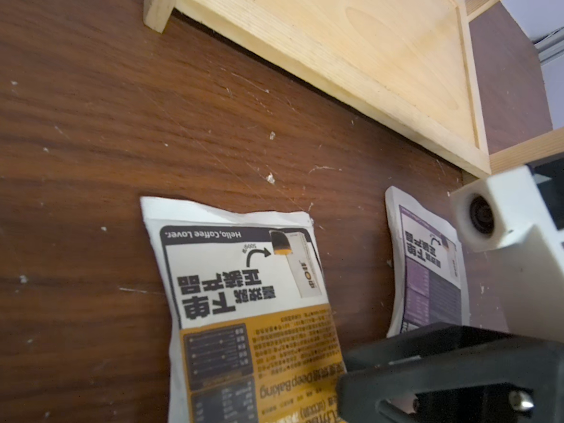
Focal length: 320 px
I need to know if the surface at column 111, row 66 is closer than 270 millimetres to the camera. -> Yes.
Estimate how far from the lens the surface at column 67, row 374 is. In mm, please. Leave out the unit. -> 101
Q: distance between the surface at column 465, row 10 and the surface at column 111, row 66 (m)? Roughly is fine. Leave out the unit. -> 0.35
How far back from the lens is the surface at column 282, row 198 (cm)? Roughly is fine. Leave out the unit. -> 18
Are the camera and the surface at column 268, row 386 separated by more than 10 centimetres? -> Yes.
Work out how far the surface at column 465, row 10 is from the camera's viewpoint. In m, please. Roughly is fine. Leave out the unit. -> 0.35
